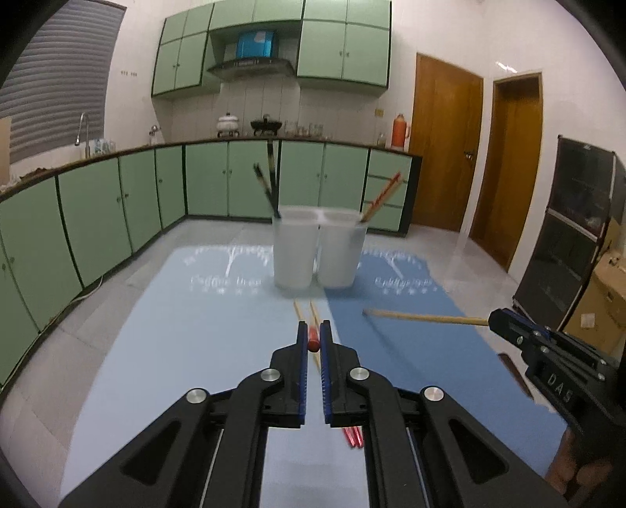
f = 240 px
From the camera, how far is pixel x=255, y=271 in m? Roughly is fine.

0.4 m

What's the spatial distance between pixel x=434, y=413 and pixel x=197, y=111 in m? Roughly is fine.

3.0 m

Tell me the distance between the camera and pixel x=197, y=111. In m, please. Roughly is fine.

2.1 m

i need the depth for pixel x=279, y=276
In m, please. Roughly is fine.

0.4 m

